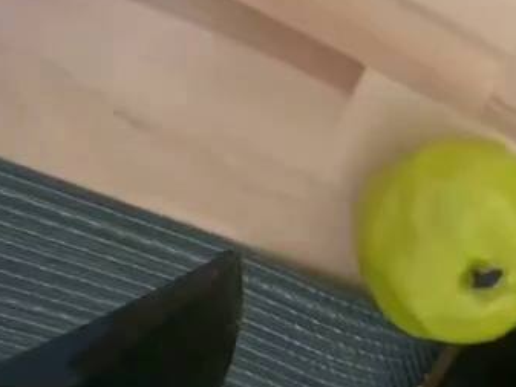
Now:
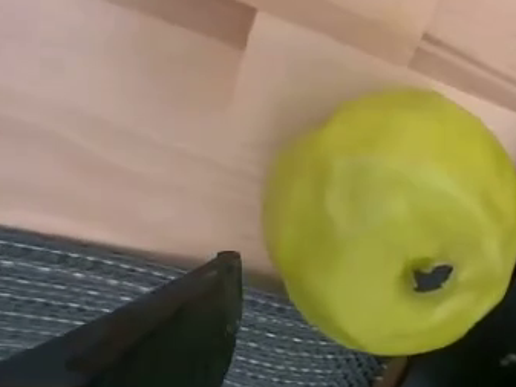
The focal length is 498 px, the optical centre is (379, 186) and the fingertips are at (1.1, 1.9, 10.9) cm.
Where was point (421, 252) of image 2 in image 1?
[480, 256]
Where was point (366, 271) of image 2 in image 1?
[437, 266]
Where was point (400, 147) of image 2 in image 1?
[472, 176]
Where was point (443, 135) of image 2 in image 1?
[504, 171]
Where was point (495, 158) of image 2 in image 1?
out of view
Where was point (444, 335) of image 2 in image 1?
[492, 328]
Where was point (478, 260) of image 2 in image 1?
out of view
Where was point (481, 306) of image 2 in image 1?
out of view
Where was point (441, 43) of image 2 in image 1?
[505, 104]
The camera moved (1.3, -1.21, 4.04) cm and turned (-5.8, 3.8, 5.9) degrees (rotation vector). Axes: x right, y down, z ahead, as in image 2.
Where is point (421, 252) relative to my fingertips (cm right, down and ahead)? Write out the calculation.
Same point in image 1: (480, 256)
Lens distortion: small
With the camera's turn undone = (480, 256) rotated by (5.8, -3.8, -5.9) degrees = (449, 196)
Disparity in y = 196 − 252 = -56 px
Pixels from centre = 196 − 186 = 10 px
Depth = (focal length × move down − pixels from centre × move ahead) / disparity = (498 × (-1.21) − 10 × 4.04) / (-56) = (-602.58 − 40.4) / (-56) = -642.98 / (-56) = 11.5 cm
Right of the camera = (x − centre x) × depth / focal length = (421 − 379) × 11.5 / 498 = 1.0 cm
Down from the camera = (y − centre y) × depth / focal length = (252 − 186) × 11.5 / 498 = 1.5 cm
From the fingertips = (right, down, depth) − fingertips = (1.0, 1.5, 11.5) − (1.1, 1.9, 10.9) = (-0.1, -0.4, 0.6) cm
If I closed now, would that point be between the fingertips? maybe
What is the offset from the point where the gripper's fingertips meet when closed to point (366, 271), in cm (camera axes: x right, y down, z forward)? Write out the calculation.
Same point in image 1: (437, 266)
Lens distortion: small
With the camera's turn undone = (437, 266) rotated by (5.8, -3.8, -5.9) degrees = (409, 210)
Disparity in y = 210 − 271 = -61 px
Pixels from centre = 210 − 186 = 24 px
Depth = (focal length × move down − pixels from centre × move ahead) / disparity = (498 × (-1.21) − 24 × 4.04) / (-61) = (-602.58 − 96.96) / (-61) = -699.54 / (-61) = 11.5 cm
Right of the camera = (x − centre x) × depth / focal length = (366 − 379) × 11.5 / 498 = -0.3 cm
Down from the camera = (y − centre y) × depth / focal length = (271 − 186) × 11.5 / 498 = 2.0 cm
From the fingertips = (right, down, depth) − fingertips = (-0.3, 2.0, 11.5) − (1.1, 1.9, 10.9) = (-1.4, 0.1, 0.6) cm
If I closed now, would that point be between the fingertips? maybe
